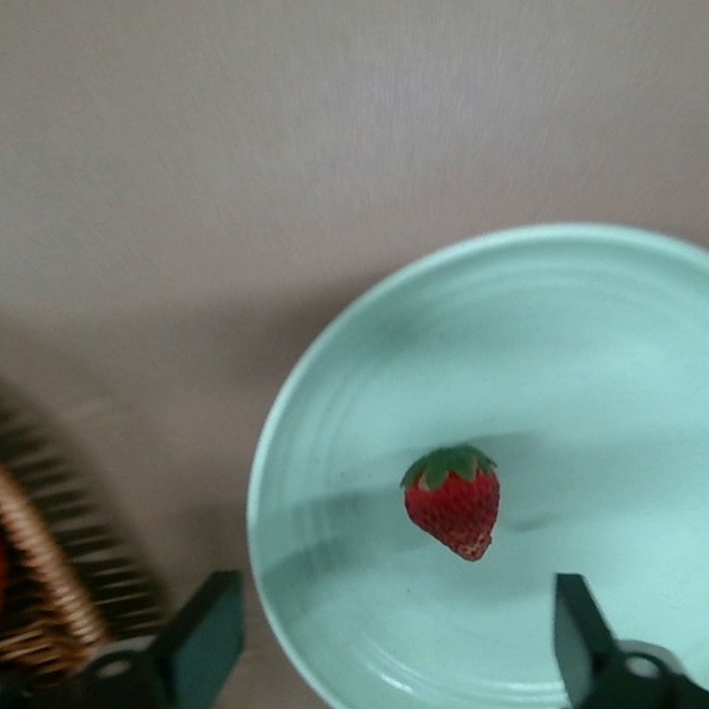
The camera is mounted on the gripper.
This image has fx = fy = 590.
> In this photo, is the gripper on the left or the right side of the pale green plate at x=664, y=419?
Left
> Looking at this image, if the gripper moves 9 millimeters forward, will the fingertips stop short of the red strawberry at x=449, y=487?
Yep
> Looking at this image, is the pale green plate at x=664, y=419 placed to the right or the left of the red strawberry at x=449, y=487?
Right
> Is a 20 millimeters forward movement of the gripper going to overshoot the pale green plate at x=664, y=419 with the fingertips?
Nope
